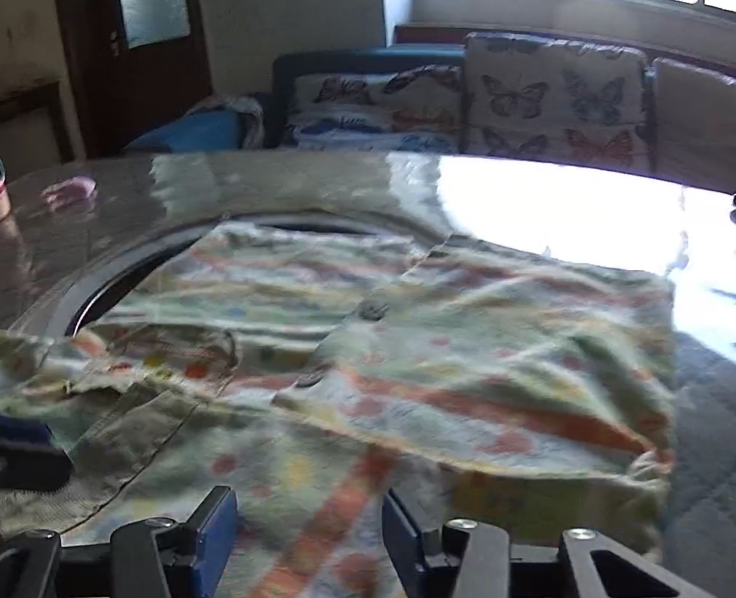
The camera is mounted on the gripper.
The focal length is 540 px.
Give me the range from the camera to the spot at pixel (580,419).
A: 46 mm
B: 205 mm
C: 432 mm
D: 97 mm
B
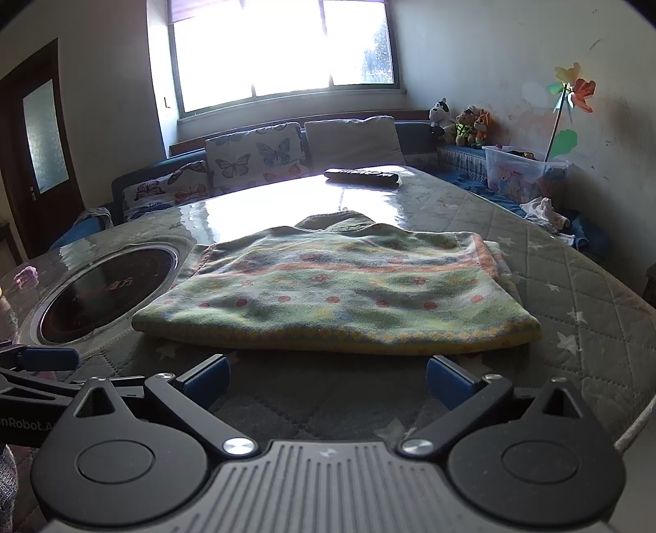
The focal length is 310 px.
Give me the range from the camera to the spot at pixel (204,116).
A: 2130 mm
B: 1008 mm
A
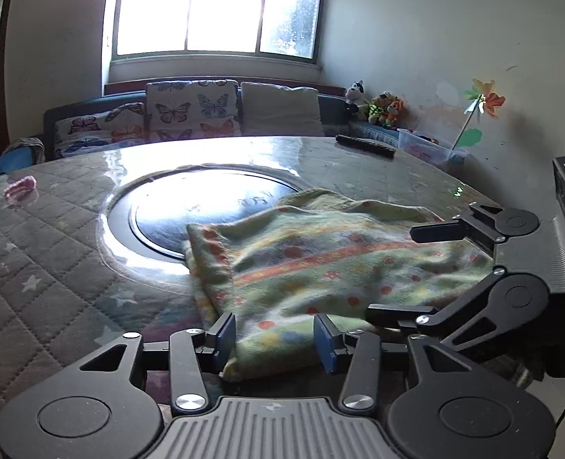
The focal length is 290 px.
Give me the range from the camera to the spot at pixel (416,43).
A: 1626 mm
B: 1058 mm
A
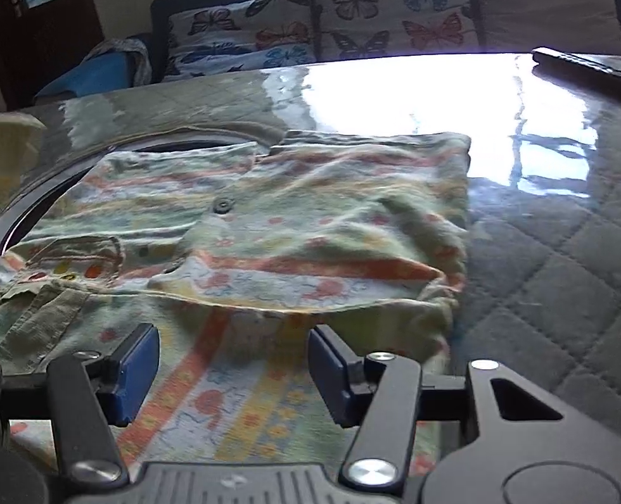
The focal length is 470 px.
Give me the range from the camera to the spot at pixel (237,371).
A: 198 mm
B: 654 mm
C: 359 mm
A
